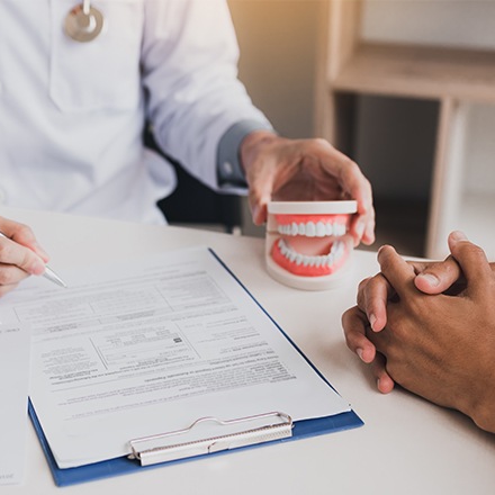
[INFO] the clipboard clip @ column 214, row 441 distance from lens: 93.5 centimetres
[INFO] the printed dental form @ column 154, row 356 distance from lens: 103.5 centimetres
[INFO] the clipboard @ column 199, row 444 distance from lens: 93.2 centimetres
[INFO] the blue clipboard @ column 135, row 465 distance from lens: 92.5 centimetres
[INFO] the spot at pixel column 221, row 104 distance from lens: 148.4 centimetres
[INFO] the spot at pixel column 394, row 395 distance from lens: 99.9 centimetres
